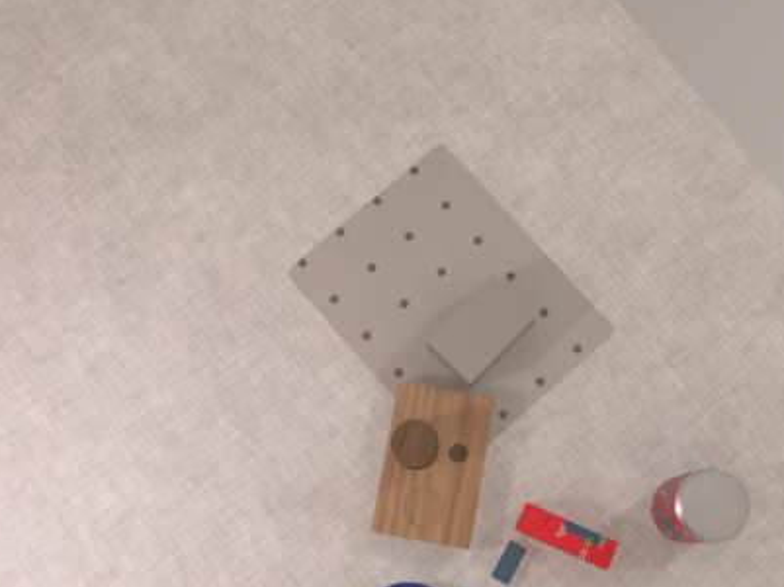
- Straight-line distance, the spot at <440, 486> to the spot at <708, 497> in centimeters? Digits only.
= 25.9
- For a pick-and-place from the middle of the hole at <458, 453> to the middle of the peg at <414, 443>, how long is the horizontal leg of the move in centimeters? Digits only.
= 4.2
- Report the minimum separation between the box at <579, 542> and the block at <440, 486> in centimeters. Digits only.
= 4.1
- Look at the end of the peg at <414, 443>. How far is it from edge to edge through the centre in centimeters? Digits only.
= 4.6
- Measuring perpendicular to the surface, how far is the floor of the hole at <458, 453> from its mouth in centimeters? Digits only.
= 1.6
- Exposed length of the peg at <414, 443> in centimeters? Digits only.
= 3.7
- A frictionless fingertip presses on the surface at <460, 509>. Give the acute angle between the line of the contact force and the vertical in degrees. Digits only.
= 0
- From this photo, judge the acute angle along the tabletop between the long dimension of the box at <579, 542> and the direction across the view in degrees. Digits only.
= 25
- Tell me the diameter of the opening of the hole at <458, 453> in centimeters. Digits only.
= 1.9
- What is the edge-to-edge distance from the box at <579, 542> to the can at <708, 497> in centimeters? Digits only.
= 4.5
